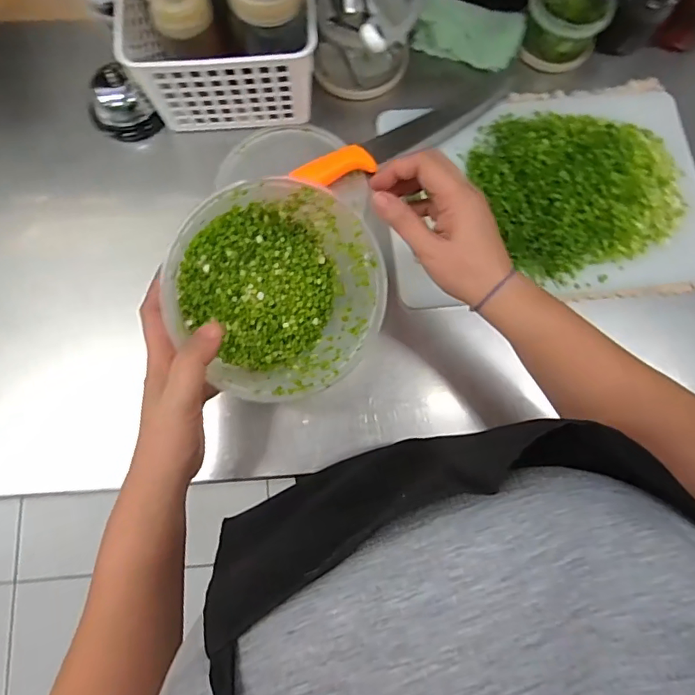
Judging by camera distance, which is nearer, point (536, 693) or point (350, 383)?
point (536, 693)

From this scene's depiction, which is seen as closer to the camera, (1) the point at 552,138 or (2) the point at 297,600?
(2) the point at 297,600

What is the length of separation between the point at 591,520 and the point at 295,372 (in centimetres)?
22.3

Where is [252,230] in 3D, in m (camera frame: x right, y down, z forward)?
(-0.074, -0.093, 0.379)

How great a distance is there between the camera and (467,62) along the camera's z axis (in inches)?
21.01

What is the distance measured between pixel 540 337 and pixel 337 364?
0.140 meters

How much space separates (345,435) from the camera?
46.6 centimetres

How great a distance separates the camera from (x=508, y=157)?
1.576ft

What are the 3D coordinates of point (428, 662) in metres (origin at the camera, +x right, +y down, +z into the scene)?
(0.028, 0.107, 0.184)

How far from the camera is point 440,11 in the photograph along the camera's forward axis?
0.507 meters

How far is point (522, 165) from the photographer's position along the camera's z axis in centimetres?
47.0

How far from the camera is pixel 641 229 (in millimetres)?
480

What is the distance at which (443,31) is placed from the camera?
0.519 meters

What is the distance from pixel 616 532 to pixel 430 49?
52.7 centimetres

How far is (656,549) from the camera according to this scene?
0.620 feet

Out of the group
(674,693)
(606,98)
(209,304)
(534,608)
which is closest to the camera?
(674,693)

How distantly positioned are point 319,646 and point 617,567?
0.362 feet

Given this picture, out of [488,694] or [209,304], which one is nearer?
[488,694]

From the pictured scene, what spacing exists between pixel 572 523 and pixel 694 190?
0.466 m

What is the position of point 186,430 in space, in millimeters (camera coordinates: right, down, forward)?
(-98, 48, 308)

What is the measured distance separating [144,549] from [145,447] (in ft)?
0.193

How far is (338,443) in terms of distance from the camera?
0.464m

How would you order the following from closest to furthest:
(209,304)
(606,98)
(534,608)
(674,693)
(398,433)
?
(674,693) < (534,608) < (209,304) < (398,433) < (606,98)
